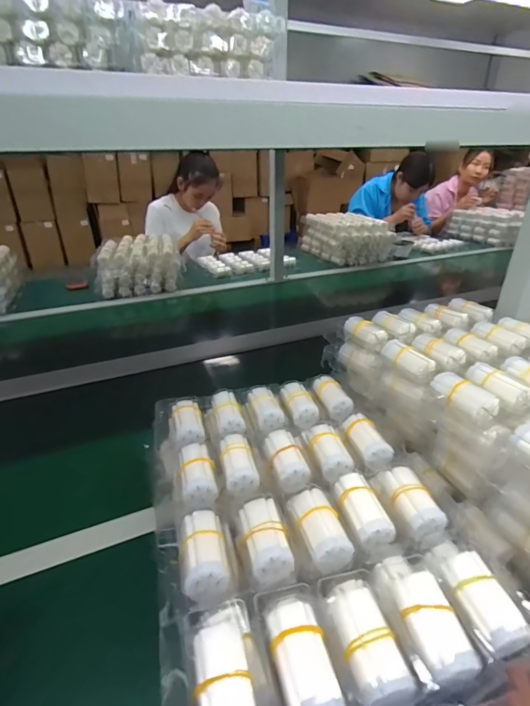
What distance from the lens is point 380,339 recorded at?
1.802 feet

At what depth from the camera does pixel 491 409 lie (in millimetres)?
391

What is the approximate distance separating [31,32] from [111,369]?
579 millimetres

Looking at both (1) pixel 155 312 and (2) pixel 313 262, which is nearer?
(1) pixel 155 312

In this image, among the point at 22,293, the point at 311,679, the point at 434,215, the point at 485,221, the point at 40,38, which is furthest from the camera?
the point at 434,215

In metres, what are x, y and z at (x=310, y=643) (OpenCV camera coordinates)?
(0.031, 0.198, 0.264)

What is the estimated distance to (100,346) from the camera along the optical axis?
3.897ft

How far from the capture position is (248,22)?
0.734 metres

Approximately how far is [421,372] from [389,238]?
117.7 cm

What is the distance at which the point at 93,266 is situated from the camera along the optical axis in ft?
3.609

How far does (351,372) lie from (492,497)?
222 millimetres

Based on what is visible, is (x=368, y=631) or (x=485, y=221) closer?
(x=368, y=631)

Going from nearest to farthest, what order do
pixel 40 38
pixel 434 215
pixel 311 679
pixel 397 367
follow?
pixel 311 679, pixel 397 367, pixel 40 38, pixel 434 215

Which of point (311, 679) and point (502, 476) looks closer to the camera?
point (311, 679)

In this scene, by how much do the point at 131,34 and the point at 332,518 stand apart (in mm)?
837

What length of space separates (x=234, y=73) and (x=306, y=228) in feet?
3.157

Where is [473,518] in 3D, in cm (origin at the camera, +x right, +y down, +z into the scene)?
(23.0, 18.2, 42.7)

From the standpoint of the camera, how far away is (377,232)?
1488 millimetres

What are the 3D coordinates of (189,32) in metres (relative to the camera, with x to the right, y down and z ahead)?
(-0.139, -0.593, 0.717)

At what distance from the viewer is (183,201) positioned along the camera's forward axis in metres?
1.542

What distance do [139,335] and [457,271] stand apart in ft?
6.034

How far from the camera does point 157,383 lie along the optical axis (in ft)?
2.852

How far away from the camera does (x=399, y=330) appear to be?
56.6 cm
